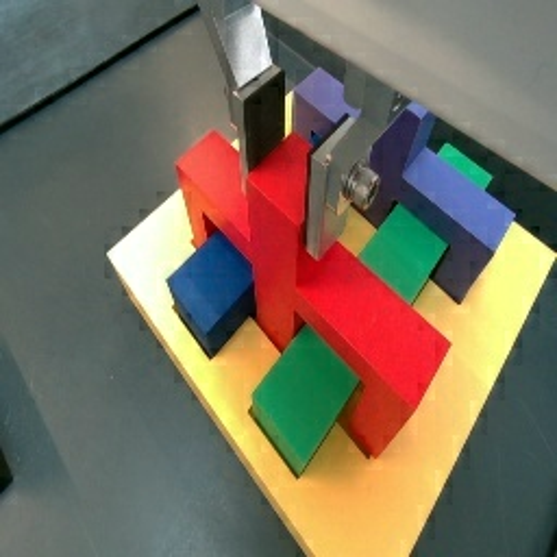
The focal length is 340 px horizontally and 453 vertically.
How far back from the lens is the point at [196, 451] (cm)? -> 24 centimeters
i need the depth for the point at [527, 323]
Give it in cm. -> 28 centimeters
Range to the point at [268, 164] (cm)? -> 14 centimeters
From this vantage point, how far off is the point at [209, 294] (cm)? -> 19 centimeters
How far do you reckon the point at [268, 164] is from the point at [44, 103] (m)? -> 0.37 meters
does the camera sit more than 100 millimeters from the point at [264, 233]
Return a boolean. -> true
